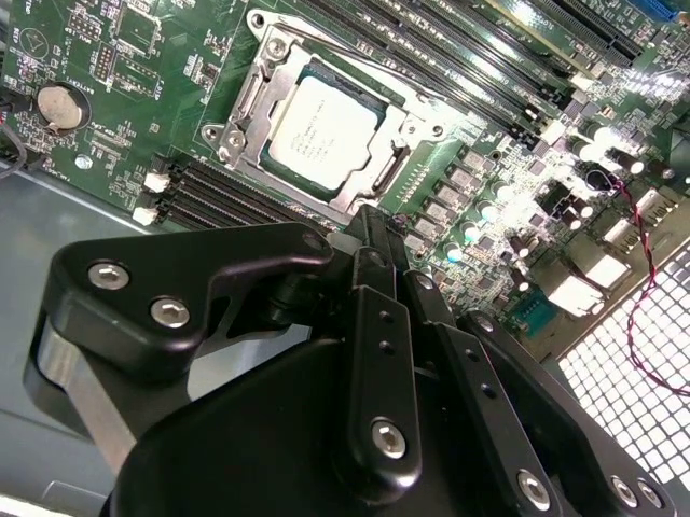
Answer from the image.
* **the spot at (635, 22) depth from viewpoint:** 7.0 in
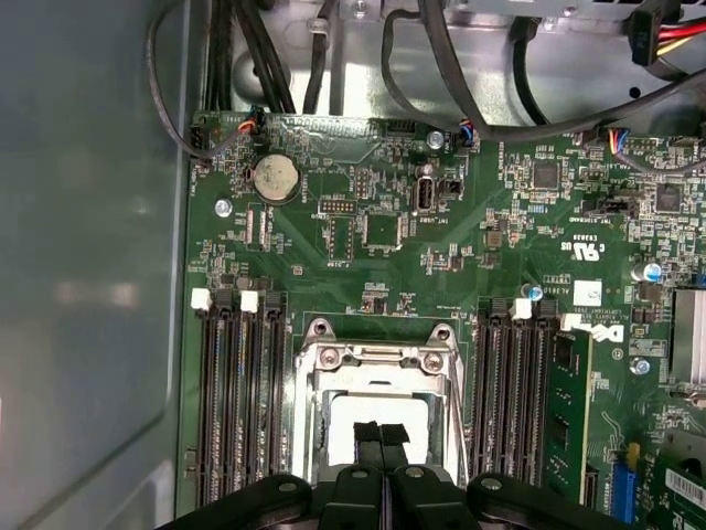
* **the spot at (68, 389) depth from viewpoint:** 4.8 in
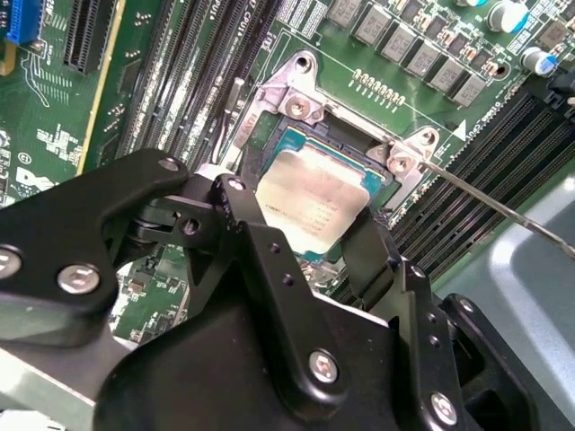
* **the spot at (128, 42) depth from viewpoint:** 3.9 in
